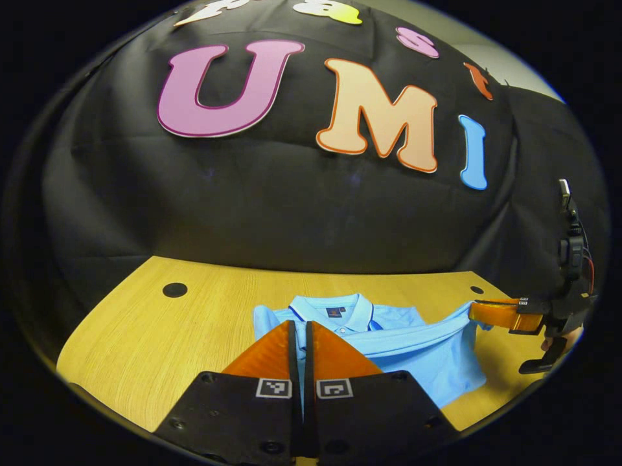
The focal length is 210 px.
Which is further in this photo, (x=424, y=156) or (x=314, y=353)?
(x=424, y=156)

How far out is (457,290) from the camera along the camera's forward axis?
0.474 metres

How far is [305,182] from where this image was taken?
1.308 feet

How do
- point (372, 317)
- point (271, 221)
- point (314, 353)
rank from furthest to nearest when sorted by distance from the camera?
point (271, 221)
point (372, 317)
point (314, 353)

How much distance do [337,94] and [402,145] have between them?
0.604ft

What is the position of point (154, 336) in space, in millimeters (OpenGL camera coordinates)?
(-229, -172, -201)

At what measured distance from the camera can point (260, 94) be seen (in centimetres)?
31.2

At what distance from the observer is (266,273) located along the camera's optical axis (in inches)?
18.38

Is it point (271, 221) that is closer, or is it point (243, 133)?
point (243, 133)

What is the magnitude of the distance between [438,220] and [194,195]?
585 mm

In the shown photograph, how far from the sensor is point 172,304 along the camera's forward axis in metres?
0.289

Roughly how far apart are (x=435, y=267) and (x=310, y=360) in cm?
59.3

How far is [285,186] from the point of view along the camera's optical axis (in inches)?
15.60

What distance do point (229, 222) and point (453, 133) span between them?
611mm

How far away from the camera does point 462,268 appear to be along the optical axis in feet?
1.837

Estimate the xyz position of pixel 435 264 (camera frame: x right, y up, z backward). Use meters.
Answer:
(0.375, -0.104, -0.538)

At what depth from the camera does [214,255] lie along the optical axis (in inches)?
17.13

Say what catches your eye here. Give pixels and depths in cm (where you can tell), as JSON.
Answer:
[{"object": "wooden table", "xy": [161, 336], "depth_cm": 20.7}, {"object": "light blue polo shirt", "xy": [400, 334]}]
